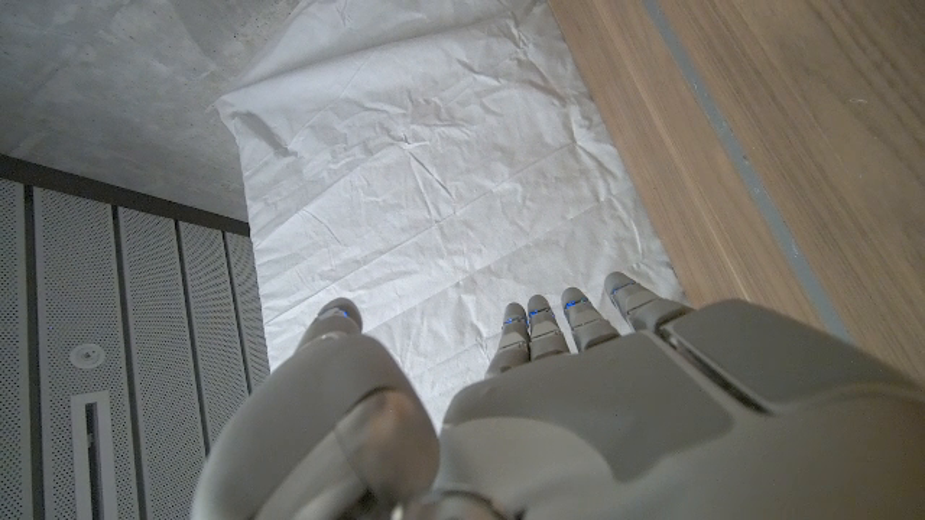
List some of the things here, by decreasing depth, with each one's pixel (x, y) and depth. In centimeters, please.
- gray perforated metal panel: [240, 249], 158.7 cm
- gray perforated metal panel: [217, 348], 132.8 cm
- gray perforated metal panel: [171, 431], 110.1 cm
- white crumpled sheet: [432, 168], 65.4 cm

